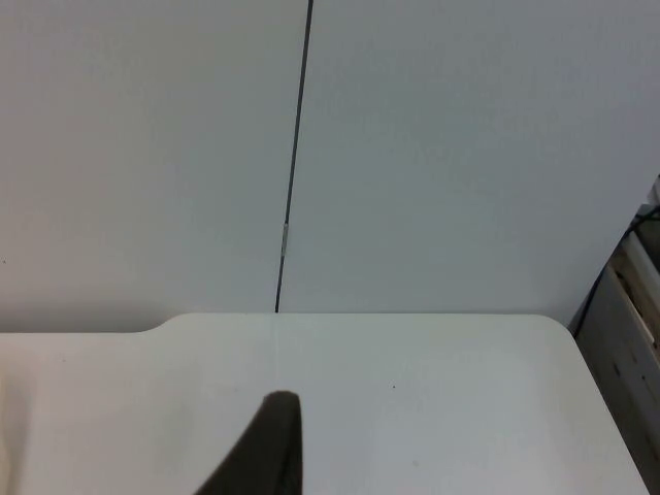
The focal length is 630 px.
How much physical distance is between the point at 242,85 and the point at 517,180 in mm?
311

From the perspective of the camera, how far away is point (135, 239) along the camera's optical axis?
2.212ft

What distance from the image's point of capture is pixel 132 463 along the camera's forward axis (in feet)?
2.019

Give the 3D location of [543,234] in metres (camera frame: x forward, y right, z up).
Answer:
(0.744, 0.253, 0.036)

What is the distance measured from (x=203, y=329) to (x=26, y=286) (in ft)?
0.653

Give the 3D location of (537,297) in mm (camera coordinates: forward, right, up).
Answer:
(829, 274, -42)

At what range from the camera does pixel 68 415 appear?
64.5cm

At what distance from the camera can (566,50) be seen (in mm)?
575

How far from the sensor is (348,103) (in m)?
0.585

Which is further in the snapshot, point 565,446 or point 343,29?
point 565,446

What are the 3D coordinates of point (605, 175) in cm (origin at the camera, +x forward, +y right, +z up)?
(69.0, 30.1, 9.8)

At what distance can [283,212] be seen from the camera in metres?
0.671

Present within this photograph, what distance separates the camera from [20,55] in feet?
1.697

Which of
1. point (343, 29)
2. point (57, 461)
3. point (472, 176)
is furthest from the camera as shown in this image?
point (472, 176)

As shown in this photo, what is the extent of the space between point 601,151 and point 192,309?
494 mm

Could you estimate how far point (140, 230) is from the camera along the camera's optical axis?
666 millimetres

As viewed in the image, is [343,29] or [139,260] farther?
[139,260]

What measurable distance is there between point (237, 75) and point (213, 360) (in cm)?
32.6

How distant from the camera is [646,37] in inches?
22.67

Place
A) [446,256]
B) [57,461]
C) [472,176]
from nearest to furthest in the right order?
[57,461]
[472,176]
[446,256]

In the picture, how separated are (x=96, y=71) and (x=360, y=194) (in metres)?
0.278

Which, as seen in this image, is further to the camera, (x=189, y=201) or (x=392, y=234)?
(x=392, y=234)

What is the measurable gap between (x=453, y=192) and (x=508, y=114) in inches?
3.99
